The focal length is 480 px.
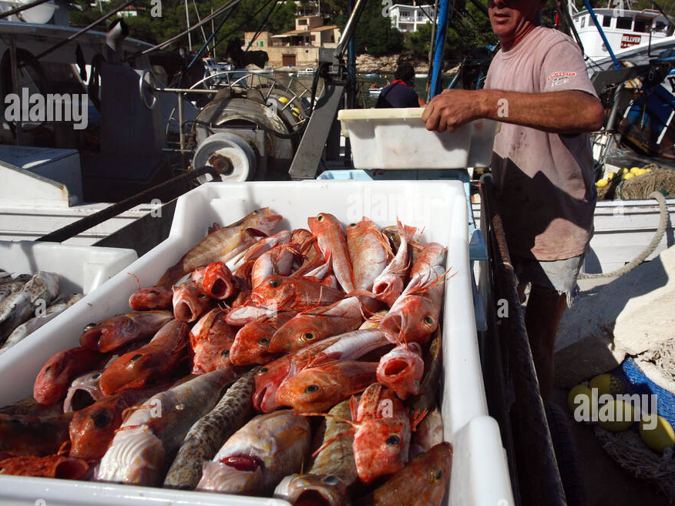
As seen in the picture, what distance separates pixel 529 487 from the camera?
1.04m

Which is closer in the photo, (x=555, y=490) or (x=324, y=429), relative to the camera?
(x=555, y=490)

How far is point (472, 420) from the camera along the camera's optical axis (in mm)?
1193

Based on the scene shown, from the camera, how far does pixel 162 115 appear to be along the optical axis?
32.8ft

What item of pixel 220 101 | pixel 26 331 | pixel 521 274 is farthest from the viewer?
pixel 220 101

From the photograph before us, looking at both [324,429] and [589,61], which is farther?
[589,61]

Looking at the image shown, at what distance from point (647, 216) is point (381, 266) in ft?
16.0

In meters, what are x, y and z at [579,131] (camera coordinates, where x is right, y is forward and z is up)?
(1.18, 2.19, 0.59)

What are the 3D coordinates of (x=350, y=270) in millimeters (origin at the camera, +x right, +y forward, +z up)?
(73, 2338, -86)

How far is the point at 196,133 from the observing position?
7.07 meters

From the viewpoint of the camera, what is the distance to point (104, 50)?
872 cm

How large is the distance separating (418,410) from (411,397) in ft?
0.17

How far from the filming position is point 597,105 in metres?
2.14

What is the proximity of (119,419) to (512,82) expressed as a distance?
2.49 meters

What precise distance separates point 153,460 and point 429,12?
11236 mm

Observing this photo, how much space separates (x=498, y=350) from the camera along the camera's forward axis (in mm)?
1760

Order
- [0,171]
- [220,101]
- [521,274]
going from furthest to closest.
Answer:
[220,101] > [0,171] > [521,274]

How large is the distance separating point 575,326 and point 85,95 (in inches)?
354

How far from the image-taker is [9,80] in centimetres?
798

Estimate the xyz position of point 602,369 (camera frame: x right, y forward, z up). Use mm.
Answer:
(2434, 4149, -1067)

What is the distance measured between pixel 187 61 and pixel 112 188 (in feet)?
11.7

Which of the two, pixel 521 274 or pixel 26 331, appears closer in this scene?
pixel 26 331

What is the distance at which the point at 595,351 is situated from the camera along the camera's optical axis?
4.23 meters
